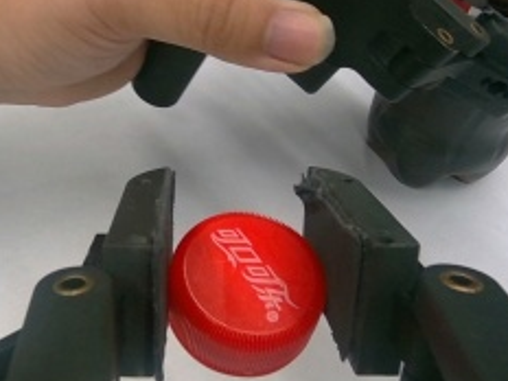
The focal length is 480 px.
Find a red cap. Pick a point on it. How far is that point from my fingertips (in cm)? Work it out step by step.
Where the fingertips would meet: at (235, 215), depth ≈ 11.2 cm
Red cap: at (246, 292), depth ≈ 8.5 cm
Ahead = object depth − fingertip depth = 8.5 − 11.2 = -2.7 cm
Right of the fingertips ≈ 0.0 cm
Down from the fingertips ≈ 1.2 cm
Straight-line distance = √(ahead² + right² + down²) = √((-2.7)² + 0.0² + 1.2²) = 3.0 cm
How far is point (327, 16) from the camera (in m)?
0.123
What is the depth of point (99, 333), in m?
0.061
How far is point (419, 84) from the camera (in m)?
0.125
